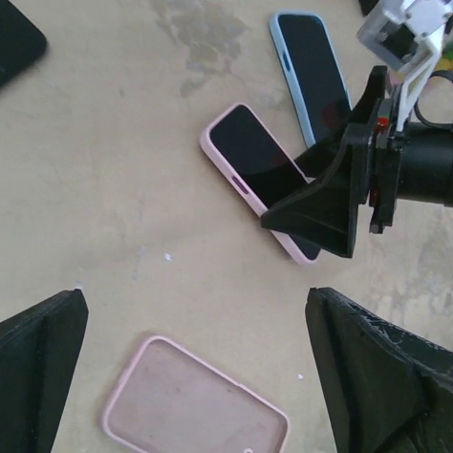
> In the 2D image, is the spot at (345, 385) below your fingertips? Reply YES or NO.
YES.
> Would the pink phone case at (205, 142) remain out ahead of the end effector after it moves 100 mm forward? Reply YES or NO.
YES.
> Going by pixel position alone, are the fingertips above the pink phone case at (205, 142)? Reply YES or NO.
NO.
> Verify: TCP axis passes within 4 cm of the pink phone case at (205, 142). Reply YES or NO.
NO.
